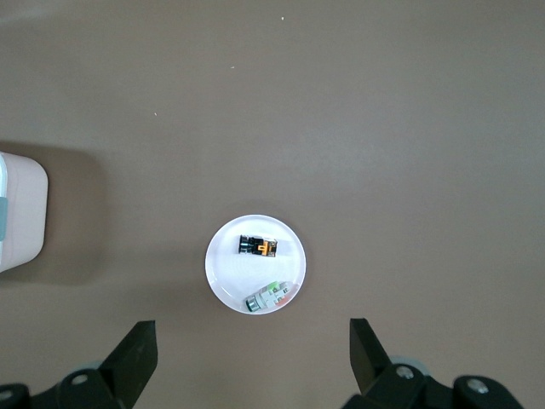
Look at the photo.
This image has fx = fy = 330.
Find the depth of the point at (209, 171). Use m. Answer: 0.616 m
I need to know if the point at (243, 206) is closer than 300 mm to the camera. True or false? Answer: False
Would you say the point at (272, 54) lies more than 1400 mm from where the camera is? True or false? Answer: False
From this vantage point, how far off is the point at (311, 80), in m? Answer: 0.609 m
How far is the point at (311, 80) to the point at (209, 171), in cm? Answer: 25.3 cm
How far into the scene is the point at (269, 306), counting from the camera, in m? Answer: 0.596 m
